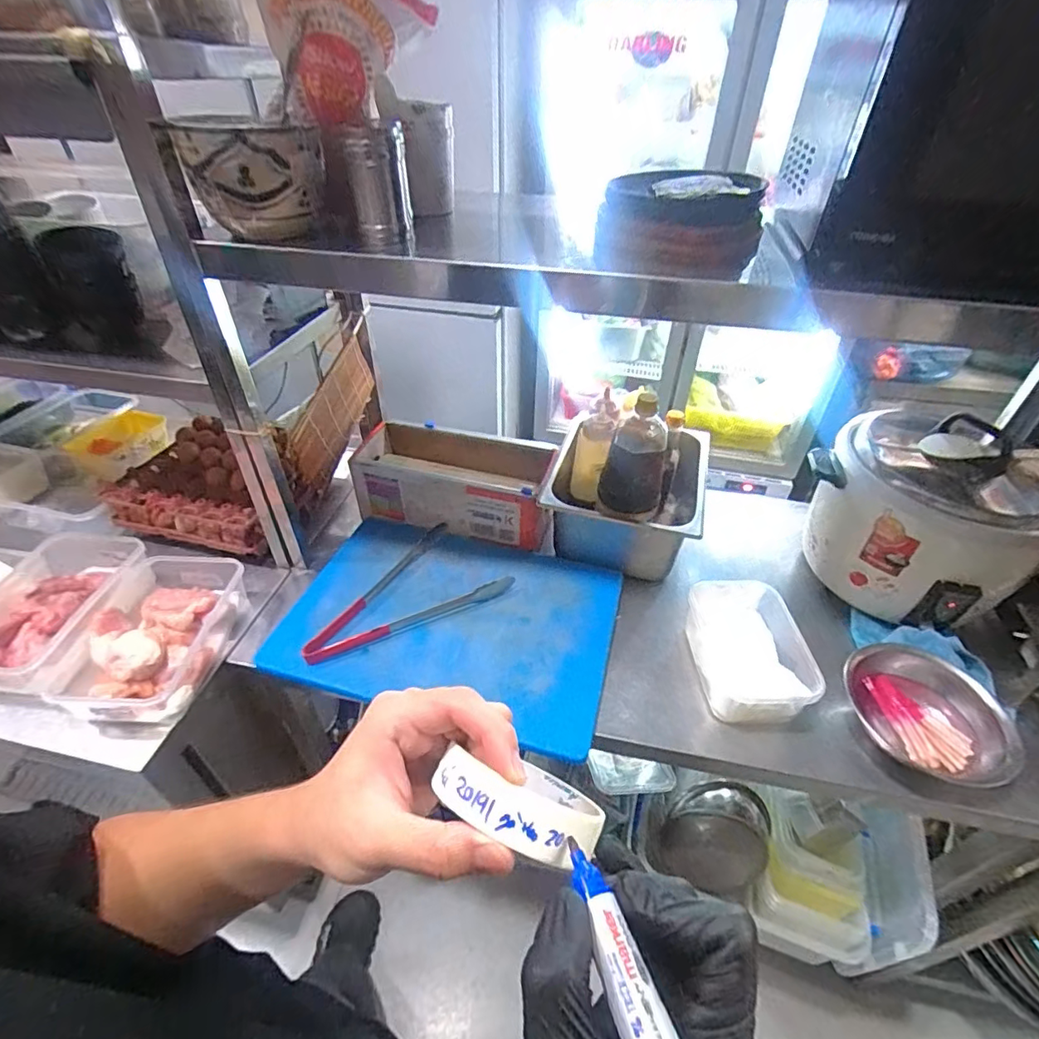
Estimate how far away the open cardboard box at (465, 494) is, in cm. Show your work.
Opposite edges: (352, 486), (550, 515)
Real size ~ 37.7 cm
Size in the image = sqrt((550 - 352)**2 + (515 - 486)**2) = 200 px
Focal length ~ 530 px
Depth = focal length * real size / size in the image = 530 * 37.7 / 200 = 99.9 cm
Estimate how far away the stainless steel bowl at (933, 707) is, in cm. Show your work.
Opposite edges: (844, 666), (1020, 772)
Real size ~ 27.0 cm
Size in the image = sqrt((1020 - 844)**2 + (772 - 666)**2) = 205 px
Depth = focal length * real size / size in the image = 530 * 27.0 / 205 = 69.8 cm
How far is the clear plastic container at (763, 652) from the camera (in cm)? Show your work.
Opposite edges: (755, 580), (755, 725)
Real size ~ 21.3 cm
Size in the image = 725 - 580 = 145 px
Depth = focal length * real size / size in the image = 530 * 21.3 / 145 = 77.9 cm
